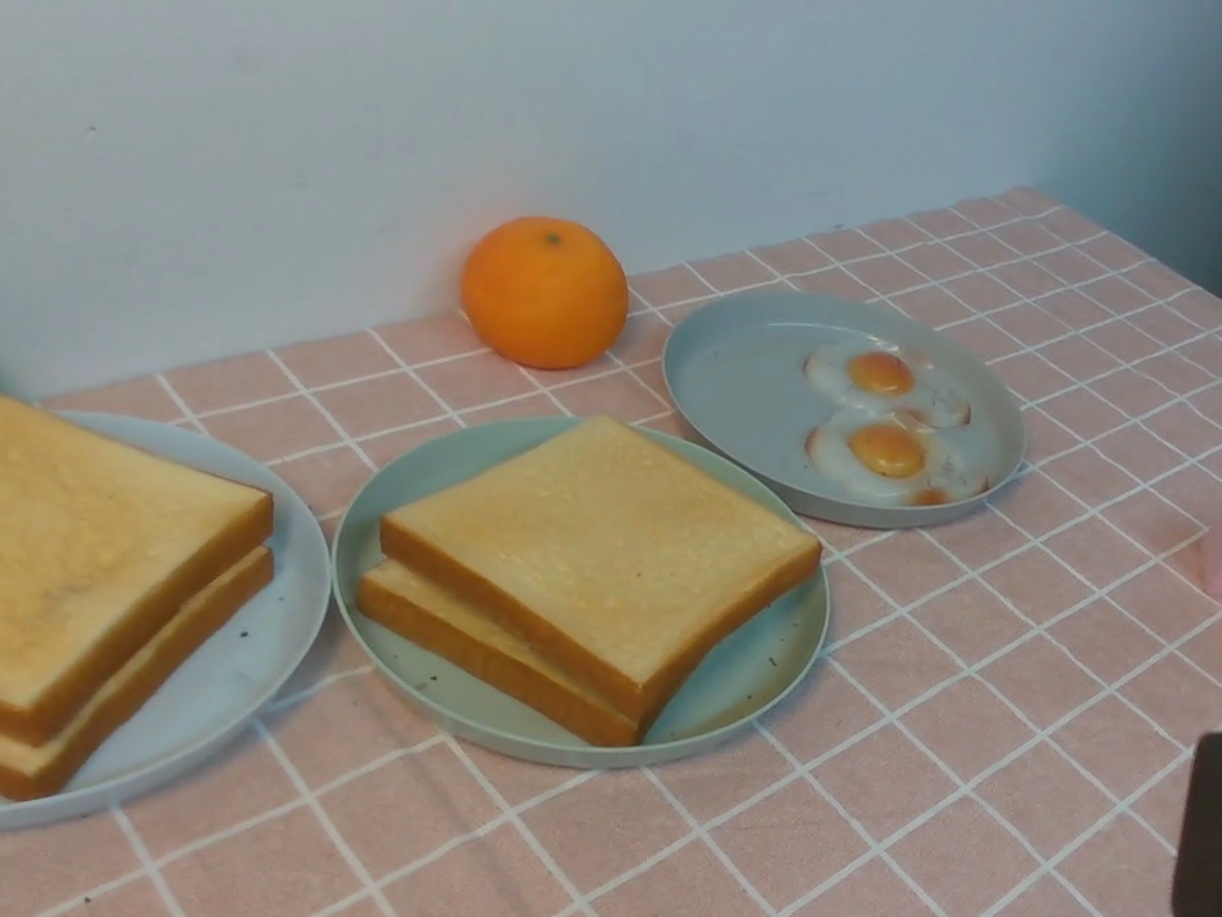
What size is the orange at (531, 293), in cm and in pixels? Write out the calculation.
Actual span ≈ 8.5 cm
Edges: (461, 293), (628, 293)
Span in pixels = 628 - 461 = 167 px
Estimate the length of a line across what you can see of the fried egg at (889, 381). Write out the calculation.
Actual span ≈ 9.9 cm
Edges: (806, 362), (967, 400)
Span in pixels = sqrt((967 - 806)^2 + (400 - 362)^2) = 165 px
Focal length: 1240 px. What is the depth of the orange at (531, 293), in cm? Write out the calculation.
Depth = focal length * actual span / span in pixels = 1240 * 8.5 / 167 = 63.1 cm
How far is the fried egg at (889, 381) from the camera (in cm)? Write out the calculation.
Depth = focal length * actual span / span in pixels = 1240 * 9.9 / 165 = 74.4 cm
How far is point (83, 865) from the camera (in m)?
0.38
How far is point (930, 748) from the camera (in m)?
0.54
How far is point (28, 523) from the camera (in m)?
0.42
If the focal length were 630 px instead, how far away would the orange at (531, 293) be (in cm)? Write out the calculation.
Depth = focal length * actual span / span in pixels = 630 * 8.5 / 167 = 32.1 cm
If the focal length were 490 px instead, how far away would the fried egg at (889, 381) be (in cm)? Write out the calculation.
Depth = focal length * actual span / span in pixels = 490 * 9.9 / 165 = 29.4 cm
